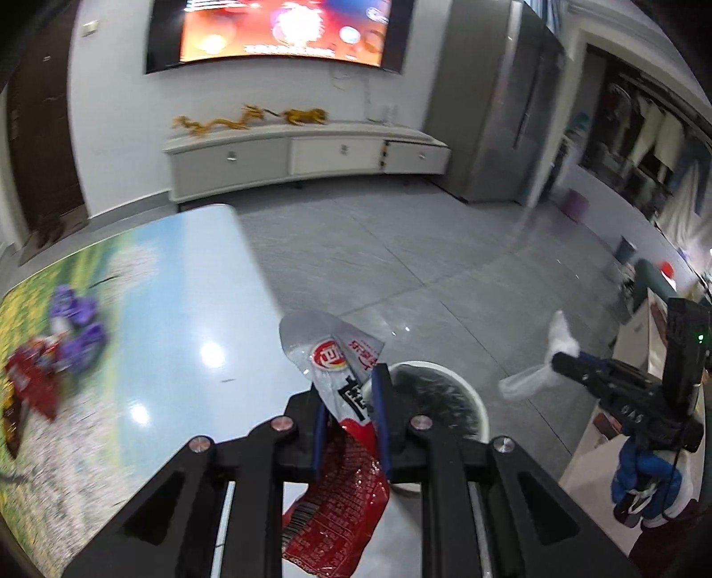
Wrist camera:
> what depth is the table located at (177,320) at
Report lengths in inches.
Approximately 9.8 inches
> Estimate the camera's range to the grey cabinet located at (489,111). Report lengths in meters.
Approximately 1.313 meters
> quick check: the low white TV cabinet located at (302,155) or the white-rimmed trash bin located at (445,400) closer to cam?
The white-rimmed trash bin
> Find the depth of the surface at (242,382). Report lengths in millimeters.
Approximately 219 millimeters
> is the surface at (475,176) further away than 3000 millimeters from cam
No
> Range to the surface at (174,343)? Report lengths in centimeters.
Approximately 23.1 centimeters
